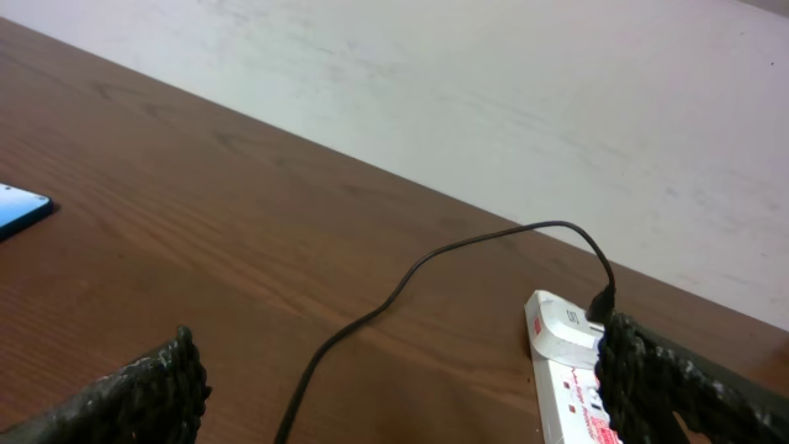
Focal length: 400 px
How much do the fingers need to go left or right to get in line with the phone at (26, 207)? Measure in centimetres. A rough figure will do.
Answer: left by 29 cm
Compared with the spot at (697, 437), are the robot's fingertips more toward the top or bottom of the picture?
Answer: top
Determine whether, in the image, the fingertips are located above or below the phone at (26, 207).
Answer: below
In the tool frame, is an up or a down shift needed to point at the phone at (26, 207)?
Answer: down
